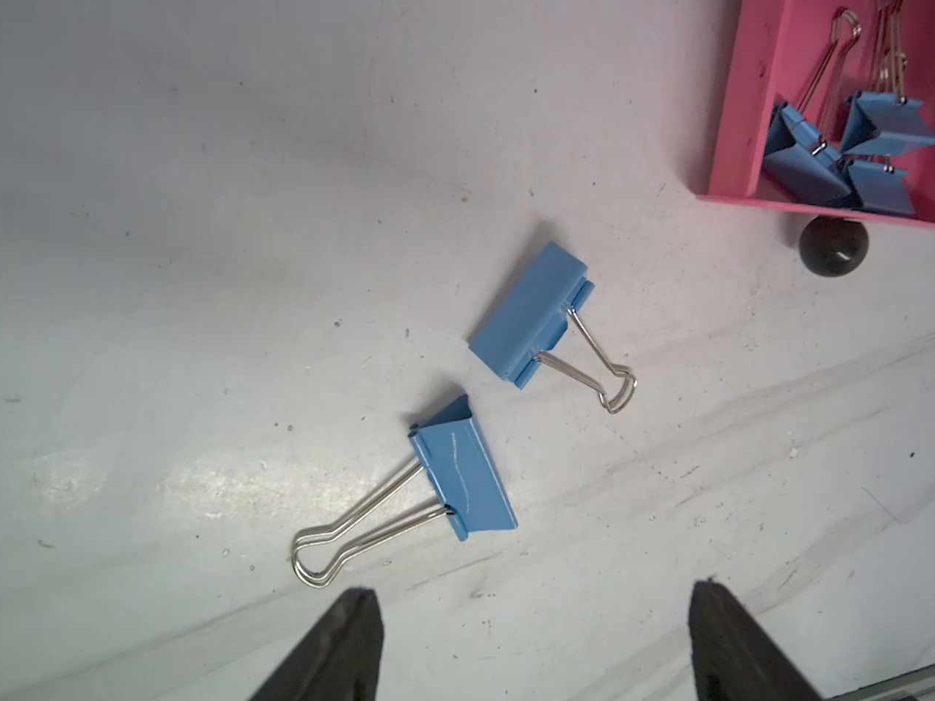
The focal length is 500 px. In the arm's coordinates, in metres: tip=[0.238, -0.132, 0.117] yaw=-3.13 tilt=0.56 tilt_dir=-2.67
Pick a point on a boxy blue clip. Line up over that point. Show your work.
Boxy blue clip: at (537, 311)
Where the gripper would land: (377, 410)
Gap right in the picture ≈ 0.059 m
Gap up in the picture ≈ 0.032 m
Picture right, in the arm's axes = (cos(yaw), sin(yaw)) = (cos(-3.13), sin(-3.13)) = (-1.000, -0.012)
Picture up, in the arm's axes = (-sin(yaw), cos(yaw)) = (0.012, -1.000)
Move = gap right × picture right + gap up × picture up = 0.059 × (-1.000, -0.012) + 0.032 × (0.012, -1.000) = (-0.059, -0.033) m
New position = tip + move = (0.238, -0.132) + (-0.059, -0.033) = (0.179, -0.165) m
Length of the move = √((-0.059)² + (-0.033)²) = 0.068 m
Already lined up (within 0.02 m)? 0.068 ≥ 0.02, so no
